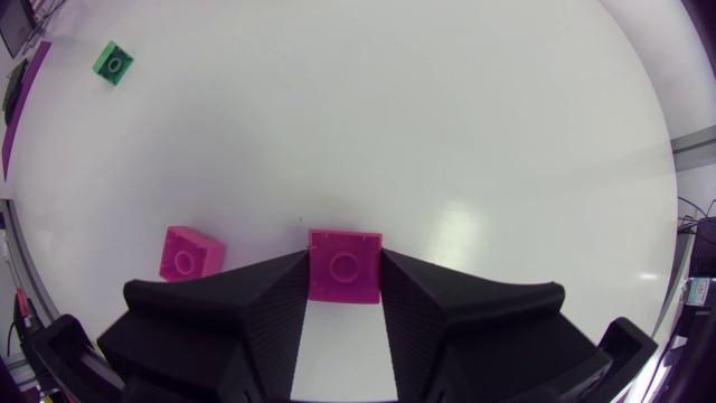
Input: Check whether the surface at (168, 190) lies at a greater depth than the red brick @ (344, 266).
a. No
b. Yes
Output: b
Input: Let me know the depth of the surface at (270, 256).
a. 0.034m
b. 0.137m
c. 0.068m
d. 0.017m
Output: b
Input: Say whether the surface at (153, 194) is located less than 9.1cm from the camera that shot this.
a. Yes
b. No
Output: b
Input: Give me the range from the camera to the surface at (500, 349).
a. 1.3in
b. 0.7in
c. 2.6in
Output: a
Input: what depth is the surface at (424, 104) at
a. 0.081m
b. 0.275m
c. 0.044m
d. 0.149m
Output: d
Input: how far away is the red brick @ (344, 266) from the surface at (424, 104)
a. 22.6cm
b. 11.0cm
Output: b
